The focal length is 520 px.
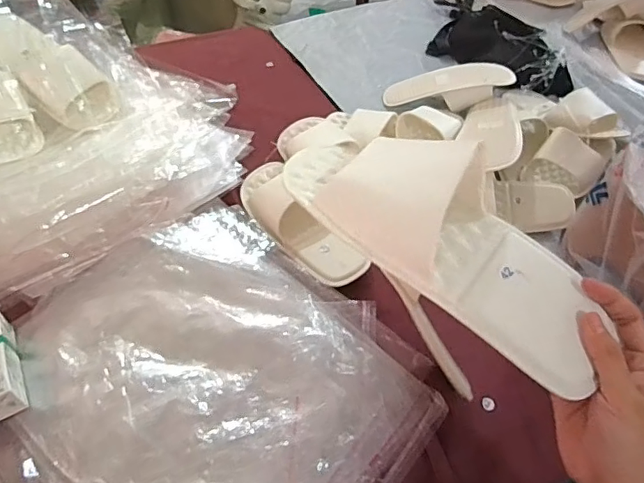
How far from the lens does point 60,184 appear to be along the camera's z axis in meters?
0.661

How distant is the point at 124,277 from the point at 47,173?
0.163 meters

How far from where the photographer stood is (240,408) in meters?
0.553

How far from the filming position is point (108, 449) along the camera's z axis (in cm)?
53.5

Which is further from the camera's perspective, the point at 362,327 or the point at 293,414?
the point at 362,327

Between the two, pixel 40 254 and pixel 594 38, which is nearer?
pixel 40 254

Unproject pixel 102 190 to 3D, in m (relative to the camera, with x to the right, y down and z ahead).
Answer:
(-0.271, -0.066, 0.678)

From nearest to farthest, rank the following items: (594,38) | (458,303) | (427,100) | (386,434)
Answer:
(458,303)
(386,434)
(427,100)
(594,38)

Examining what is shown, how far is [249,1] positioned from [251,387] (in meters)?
0.925

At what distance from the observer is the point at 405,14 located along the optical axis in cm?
106.6

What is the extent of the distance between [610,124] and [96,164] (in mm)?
772

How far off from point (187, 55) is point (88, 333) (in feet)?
1.899

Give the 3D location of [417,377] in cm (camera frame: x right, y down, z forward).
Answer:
(10.6, 14.6, 57.2)

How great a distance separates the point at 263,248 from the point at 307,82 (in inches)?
15.95

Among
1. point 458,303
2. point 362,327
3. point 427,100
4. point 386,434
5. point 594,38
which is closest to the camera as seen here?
point 458,303

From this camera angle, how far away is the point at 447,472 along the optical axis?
520 millimetres

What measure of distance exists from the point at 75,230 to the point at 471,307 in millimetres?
514

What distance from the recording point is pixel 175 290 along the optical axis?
0.646m

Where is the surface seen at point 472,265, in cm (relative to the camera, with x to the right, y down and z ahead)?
(10.4, 1.6, 35.0)

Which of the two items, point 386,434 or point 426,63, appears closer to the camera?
point 386,434

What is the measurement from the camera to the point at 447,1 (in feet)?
3.572

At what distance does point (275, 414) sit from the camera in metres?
0.547

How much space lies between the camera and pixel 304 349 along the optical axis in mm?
583
